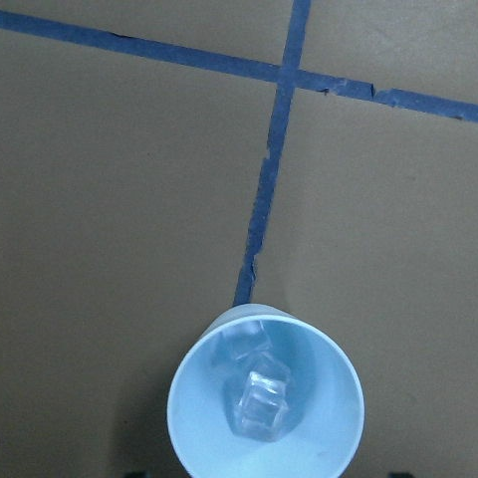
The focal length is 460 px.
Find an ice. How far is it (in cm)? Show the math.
Position in the image: (247, 338)
Edge pixels: (226, 346), (265, 332)
Span in the image = √((265 - 226)² + (346 - 332)²) = 41 px
Actual span ≈ 2.3 cm
Distance = focal length × actual span / span in the image = 460 × 2.3 / 41 = 25.8 cm
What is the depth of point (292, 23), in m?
0.26
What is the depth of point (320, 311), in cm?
26.0
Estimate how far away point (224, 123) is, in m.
0.26
